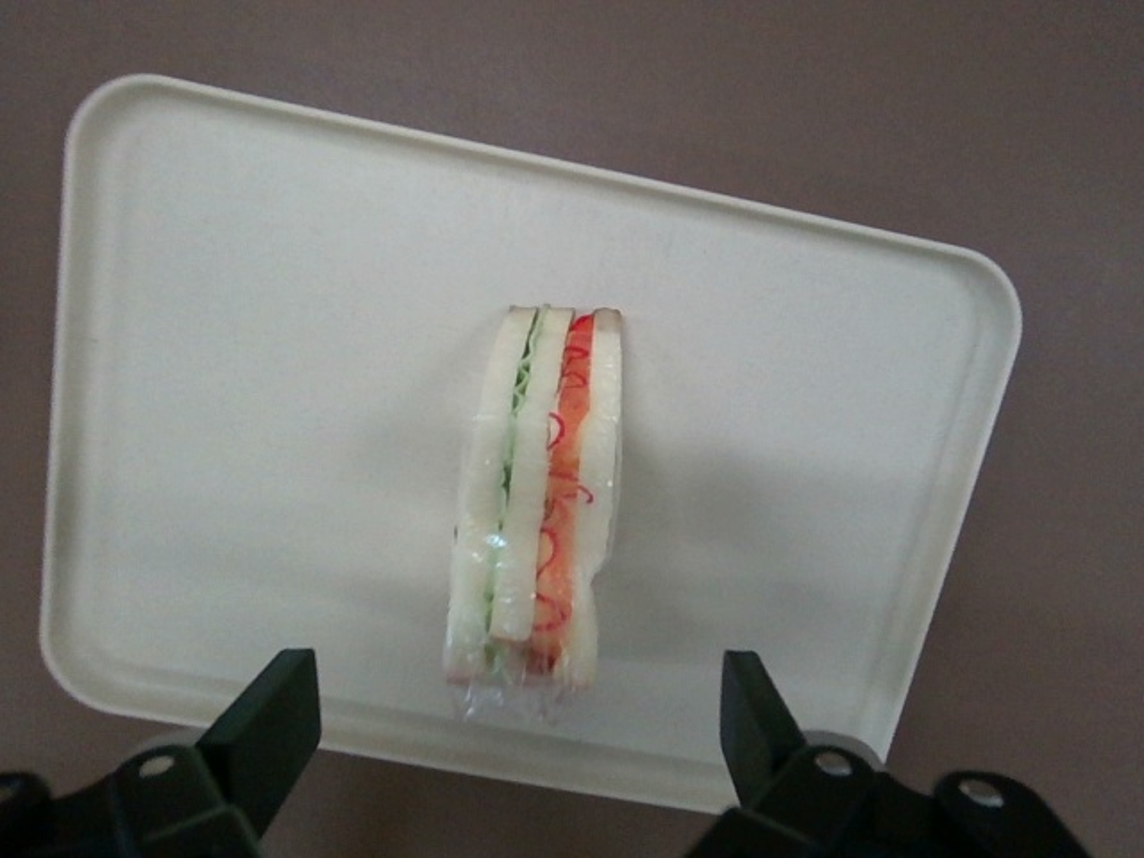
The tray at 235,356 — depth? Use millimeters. The camera sees the tray at 235,356 at a depth of 283 mm.
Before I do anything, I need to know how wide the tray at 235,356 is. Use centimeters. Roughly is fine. The real width of the tray at 235,356 is roughly 27 cm.
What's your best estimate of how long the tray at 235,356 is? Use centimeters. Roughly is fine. Measured along its longest side, the tray at 235,356 is about 38 cm.
